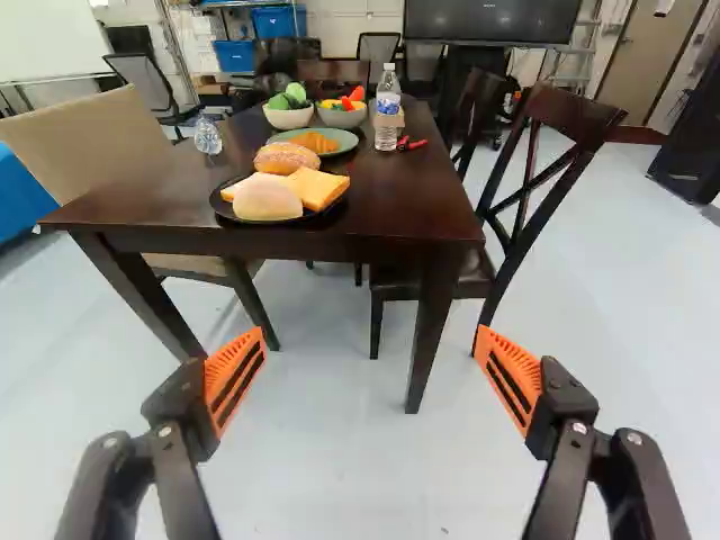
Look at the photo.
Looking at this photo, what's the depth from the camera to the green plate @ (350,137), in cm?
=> About 78.6 cm.
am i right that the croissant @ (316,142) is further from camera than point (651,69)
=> No
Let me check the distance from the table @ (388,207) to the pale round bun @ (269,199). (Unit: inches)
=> That's roughly 8.1 in.
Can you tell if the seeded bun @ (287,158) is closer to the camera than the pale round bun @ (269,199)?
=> No
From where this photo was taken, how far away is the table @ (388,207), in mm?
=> The camera is 497 mm from the table @ (388,207).
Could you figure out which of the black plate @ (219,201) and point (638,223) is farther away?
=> Probably point (638,223).
